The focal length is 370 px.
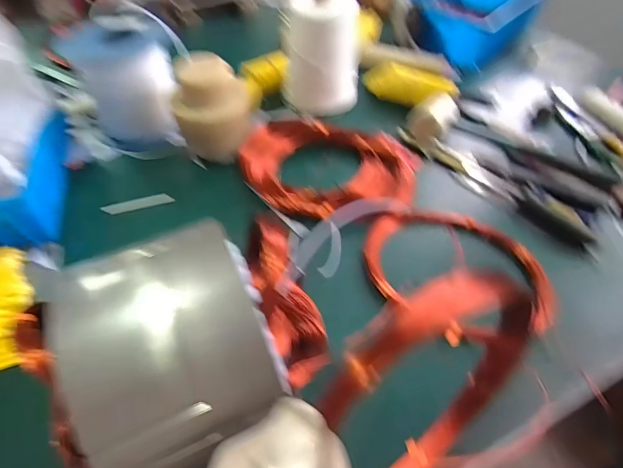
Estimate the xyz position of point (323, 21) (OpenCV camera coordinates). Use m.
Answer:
(0.017, -0.308, 0.540)

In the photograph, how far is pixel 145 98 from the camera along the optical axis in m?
0.579

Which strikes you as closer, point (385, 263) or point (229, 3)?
point (385, 263)

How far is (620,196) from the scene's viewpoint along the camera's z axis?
0.517m

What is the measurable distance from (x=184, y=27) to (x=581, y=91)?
84.9cm

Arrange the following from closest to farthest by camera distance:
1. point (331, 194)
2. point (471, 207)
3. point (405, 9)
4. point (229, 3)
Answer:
point (331, 194) → point (471, 207) → point (405, 9) → point (229, 3)

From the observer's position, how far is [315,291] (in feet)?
1.520

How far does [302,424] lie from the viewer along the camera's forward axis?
15.6 centimetres

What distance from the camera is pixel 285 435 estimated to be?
15.4 cm

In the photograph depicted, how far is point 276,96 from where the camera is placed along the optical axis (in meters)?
0.671

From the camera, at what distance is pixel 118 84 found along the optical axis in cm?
57.5

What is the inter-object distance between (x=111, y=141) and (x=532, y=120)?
70.3cm

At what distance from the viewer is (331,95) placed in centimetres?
62.4

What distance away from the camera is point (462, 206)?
55.6 centimetres

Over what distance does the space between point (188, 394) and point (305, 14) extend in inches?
20.57

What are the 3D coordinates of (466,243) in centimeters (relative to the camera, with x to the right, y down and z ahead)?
(20.0, 1.2, 48.8)

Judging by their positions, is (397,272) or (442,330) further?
(397,272)

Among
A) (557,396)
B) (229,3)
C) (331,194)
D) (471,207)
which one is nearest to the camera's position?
(557,396)

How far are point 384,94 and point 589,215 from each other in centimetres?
37.2

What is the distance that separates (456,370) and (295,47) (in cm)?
49.2

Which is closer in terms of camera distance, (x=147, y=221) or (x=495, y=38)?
(x=147, y=221)

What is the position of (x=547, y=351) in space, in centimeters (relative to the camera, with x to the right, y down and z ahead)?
(24.5, 12.2, 39.4)

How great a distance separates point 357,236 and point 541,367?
0.240 m
